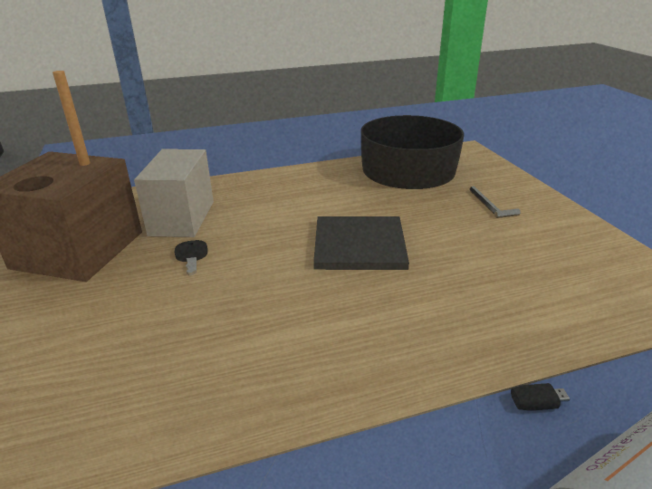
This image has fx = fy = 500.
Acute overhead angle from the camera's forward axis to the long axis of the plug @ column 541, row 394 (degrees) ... 86
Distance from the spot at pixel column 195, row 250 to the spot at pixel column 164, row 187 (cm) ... 5.6
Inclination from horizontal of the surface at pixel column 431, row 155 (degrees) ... 88
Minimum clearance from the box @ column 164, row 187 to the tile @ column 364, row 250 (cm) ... 10.2
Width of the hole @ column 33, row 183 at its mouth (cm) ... 2.6
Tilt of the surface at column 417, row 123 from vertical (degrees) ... 2
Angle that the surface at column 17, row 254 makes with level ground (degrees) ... 90
